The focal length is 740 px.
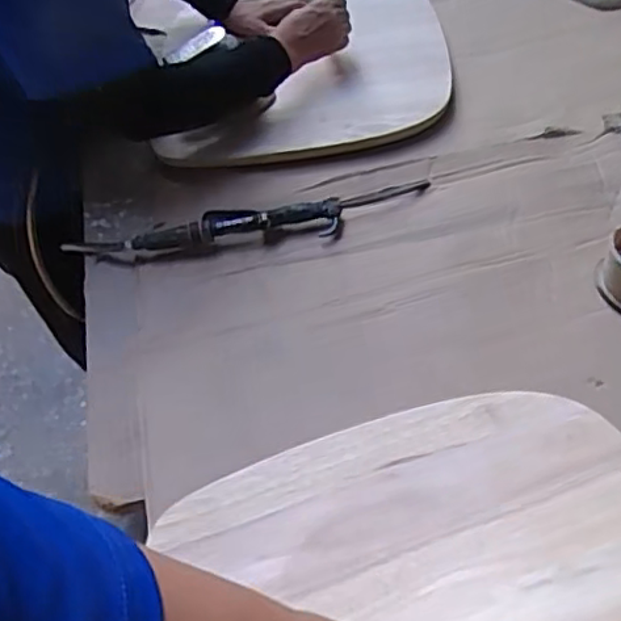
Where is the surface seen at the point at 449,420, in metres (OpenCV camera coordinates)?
(0.120, 0.095, 0.635)

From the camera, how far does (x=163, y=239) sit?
860mm

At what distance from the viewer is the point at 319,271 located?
0.806m

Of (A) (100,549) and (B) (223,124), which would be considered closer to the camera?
(A) (100,549)

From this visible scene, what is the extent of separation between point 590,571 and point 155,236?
57.3cm

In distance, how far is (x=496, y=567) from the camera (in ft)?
1.818

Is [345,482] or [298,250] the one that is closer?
[345,482]

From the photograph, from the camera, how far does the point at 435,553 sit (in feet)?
1.866

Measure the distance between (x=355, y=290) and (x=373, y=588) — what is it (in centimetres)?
31.0

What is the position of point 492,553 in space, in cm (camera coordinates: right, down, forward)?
(13.8, 18.3, 56.1)

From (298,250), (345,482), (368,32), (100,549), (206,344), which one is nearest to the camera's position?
(100,549)

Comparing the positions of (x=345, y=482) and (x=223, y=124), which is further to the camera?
(x=223, y=124)

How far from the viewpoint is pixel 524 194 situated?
81.7 centimetres

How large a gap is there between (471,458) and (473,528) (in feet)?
0.191

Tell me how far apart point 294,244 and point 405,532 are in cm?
36.9

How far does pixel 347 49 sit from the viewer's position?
3.285 feet

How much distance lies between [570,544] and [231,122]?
64.4 cm

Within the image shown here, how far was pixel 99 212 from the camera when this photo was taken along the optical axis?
96.1 cm

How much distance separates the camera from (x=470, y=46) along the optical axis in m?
1.027

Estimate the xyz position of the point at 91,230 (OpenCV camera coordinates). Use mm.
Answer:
(-270, -100, 925)

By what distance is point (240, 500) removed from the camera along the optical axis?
2.014ft

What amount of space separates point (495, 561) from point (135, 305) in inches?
18.30

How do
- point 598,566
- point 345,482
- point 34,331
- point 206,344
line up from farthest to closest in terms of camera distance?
point 34,331 > point 206,344 > point 345,482 > point 598,566
